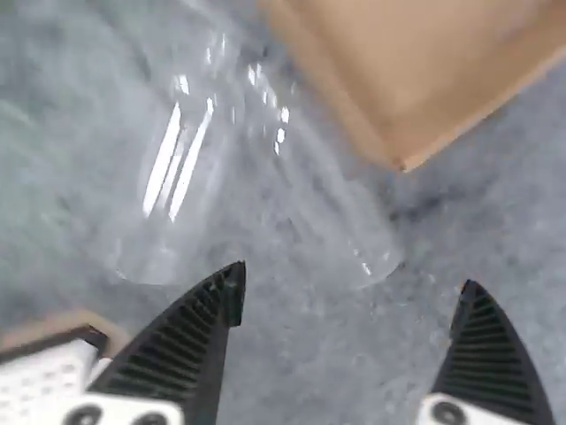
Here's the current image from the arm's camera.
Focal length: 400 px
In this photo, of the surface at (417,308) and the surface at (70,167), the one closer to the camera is the surface at (70,167).
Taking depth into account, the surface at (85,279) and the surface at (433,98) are 8.2 in apart.
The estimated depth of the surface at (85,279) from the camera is 8.3 in.
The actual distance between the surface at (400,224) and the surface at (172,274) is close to 5.1 in.
